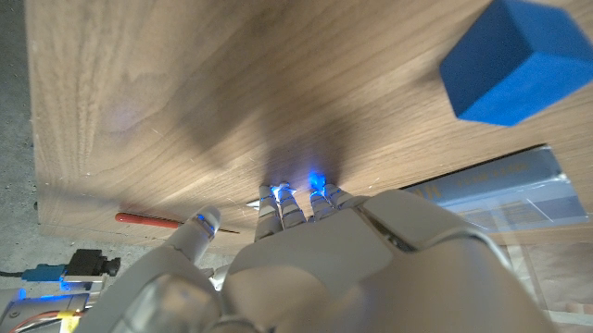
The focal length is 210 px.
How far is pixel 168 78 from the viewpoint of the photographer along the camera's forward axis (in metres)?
0.087

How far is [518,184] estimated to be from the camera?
0.384 feet

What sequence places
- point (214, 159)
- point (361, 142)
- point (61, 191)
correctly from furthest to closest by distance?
point (61, 191) > point (214, 159) > point (361, 142)

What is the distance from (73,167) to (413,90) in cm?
22.4

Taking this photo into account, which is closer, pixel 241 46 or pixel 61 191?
pixel 241 46

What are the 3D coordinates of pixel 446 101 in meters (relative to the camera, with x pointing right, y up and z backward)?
(0.067, 0.028, -0.090)

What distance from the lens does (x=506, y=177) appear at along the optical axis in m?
0.122

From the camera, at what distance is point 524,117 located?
0.065 meters

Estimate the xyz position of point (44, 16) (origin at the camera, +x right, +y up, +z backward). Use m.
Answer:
(-0.081, 0.047, -0.068)

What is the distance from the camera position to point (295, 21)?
0.066 m

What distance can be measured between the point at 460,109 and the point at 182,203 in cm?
23.0

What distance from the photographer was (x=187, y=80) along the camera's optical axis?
3.45 inches

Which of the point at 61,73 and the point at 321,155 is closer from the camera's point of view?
the point at 61,73

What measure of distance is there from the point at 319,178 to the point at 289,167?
0.026 meters

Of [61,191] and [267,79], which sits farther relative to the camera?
[61,191]

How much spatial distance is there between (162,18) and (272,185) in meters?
0.124

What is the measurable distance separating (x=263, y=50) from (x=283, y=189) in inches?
4.26

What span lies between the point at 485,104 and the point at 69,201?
12.95 inches

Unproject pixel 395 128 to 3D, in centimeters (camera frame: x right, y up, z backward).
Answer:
(5.4, 2.1, -10.8)

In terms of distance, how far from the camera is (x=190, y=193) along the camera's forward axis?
0.632ft

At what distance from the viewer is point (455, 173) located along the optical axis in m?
0.143

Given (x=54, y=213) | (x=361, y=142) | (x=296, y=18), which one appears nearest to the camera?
(x=296, y=18)

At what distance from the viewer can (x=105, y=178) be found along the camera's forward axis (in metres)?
0.168
